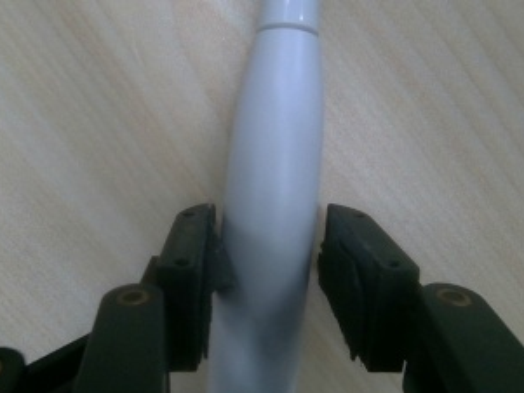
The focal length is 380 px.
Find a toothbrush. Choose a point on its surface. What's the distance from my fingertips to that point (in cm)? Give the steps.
Where the fingertips would meet: pixel (264, 230), depth ~ 11.2 cm
Toothbrush: pixel (272, 186), depth ~ 8.3 cm
Forward = object depth - fingertip depth = 8.3 - 11.2 = -2.9 cm
Right of the fingertips ~ 0.0 cm
Down from the fingertips ~ -1.1 cm
Straight-line distance = sqrt(forward**2 + right**2 + down**2) = sqrt((-2.9)**2 + 0.0**2 + (-1.1)**2) = 3.1 cm
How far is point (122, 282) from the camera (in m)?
0.12
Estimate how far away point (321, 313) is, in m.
0.12
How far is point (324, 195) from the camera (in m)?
0.12
